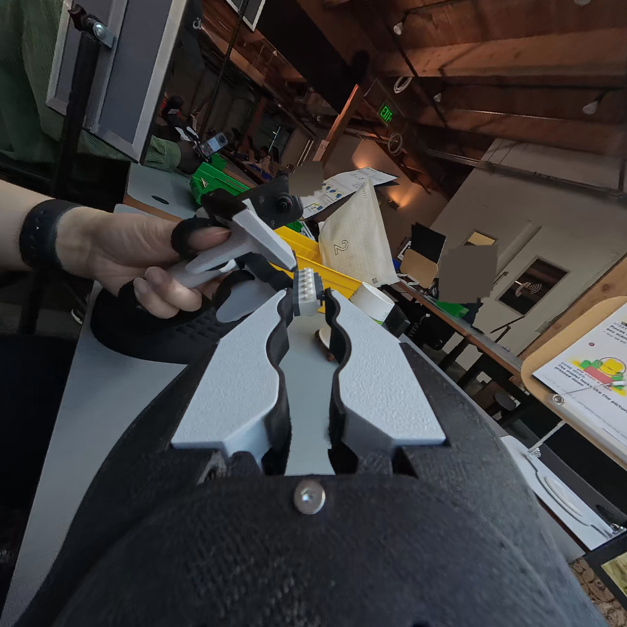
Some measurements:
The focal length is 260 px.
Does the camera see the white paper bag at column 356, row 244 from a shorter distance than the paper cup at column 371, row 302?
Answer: no
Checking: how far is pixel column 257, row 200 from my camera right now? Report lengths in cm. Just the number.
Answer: 26.7
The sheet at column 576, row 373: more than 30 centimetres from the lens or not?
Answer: yes
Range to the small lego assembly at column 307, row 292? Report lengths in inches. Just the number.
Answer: 5.6
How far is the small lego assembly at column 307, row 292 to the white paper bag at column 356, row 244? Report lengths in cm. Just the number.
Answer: 50.0
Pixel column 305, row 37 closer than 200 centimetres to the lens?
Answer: no
